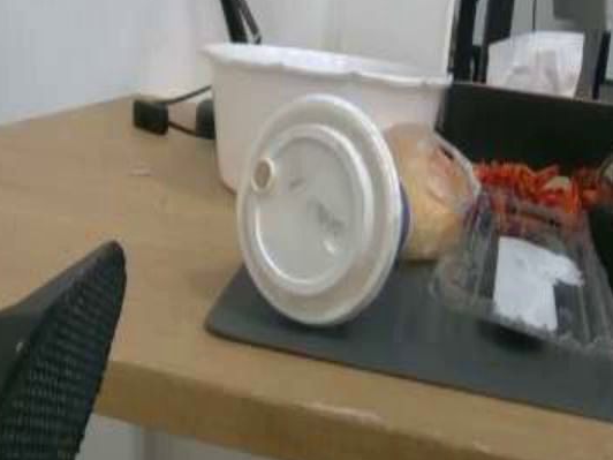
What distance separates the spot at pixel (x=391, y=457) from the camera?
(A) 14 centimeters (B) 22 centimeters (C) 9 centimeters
(B) 22 centimeters
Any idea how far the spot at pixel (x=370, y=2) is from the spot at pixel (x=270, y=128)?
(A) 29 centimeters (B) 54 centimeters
(B) 54 centimeters
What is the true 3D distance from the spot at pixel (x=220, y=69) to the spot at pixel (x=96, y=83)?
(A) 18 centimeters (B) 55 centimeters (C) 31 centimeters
(B) 55 centimeters
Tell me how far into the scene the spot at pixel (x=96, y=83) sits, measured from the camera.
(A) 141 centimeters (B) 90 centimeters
(B) 90 centimeters
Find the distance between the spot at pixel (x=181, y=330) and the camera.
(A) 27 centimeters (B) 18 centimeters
(A) 27 centimeters
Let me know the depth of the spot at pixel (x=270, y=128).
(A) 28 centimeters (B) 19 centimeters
(A) 28 centimeters
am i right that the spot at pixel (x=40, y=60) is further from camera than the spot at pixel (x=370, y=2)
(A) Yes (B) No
(A) Yes
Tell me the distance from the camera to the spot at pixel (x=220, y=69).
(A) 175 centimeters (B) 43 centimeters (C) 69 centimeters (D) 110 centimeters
(B) 43 centimeters
